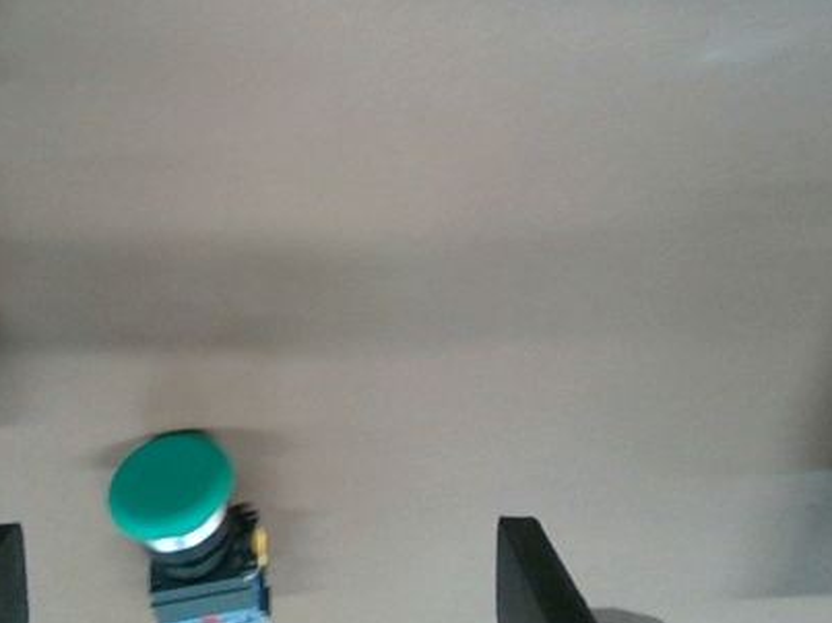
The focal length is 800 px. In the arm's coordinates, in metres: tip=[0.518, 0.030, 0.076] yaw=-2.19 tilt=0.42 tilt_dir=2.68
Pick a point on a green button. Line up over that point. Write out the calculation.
Green button: pixel (188, 547)
Spot straight below the gripper: (260, 307)
Offset right in the picture ≈ -0.026 m
Offset up in the picture ≈ -0.064 m
Picture right, in the arm's axes = (cos(yaw), sin(yaw)) = (cos(-2.19), sin(-2.19)) = (-0.580, -0.814)
Picture up, in the arm's axes = (-sin(yaw), cos(yaw)) = (0.814, -0.580)
Move = offset right × picture right + offset up × picture up = -0.026 × (-0.580, -0.814) + (-0.064) × (0.814, -0.580) = (-0.037, 0.058) m
Target = tip + move = (0.518, 0.030) + (-0.037, 0.058) = (0.481, 0.088) m
Distance to move = √((-0.037)² + 0.058²) = 0.069 m
Lined up before the move (within 0.02 m)? 0.069 ≥ 0.02, so no
